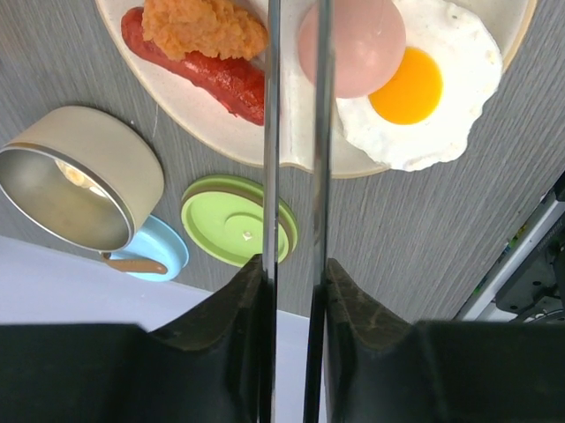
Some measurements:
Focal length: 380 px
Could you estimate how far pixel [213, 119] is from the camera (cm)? 25.8
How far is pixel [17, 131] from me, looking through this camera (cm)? 36.8
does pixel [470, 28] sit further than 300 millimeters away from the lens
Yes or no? no
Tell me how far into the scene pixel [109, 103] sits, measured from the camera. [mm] 309
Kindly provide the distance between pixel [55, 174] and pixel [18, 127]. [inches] 2.2
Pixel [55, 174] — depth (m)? 0.359
